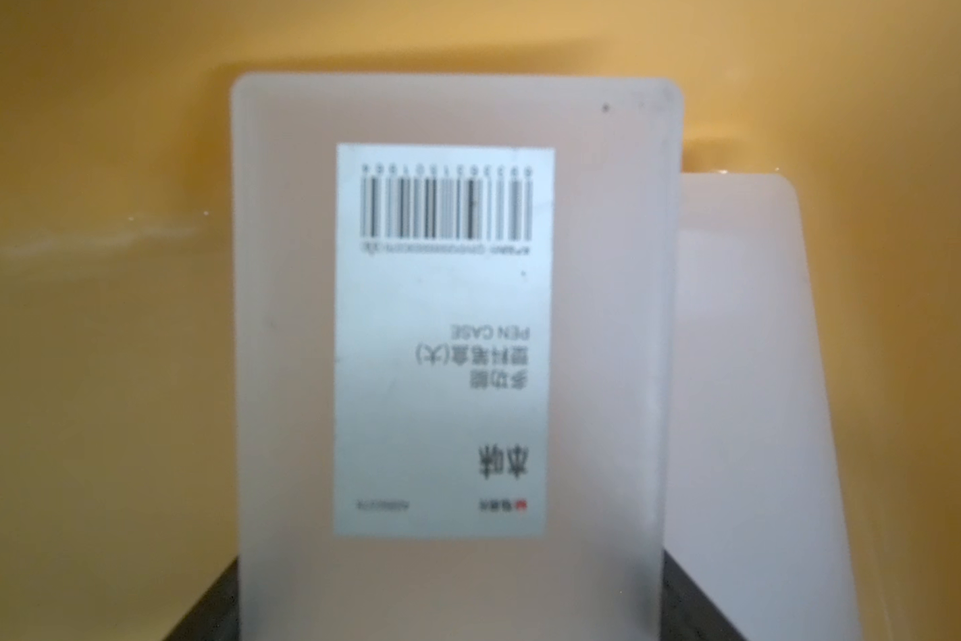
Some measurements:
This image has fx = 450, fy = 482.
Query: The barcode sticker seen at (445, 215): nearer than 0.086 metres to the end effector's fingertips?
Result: yes
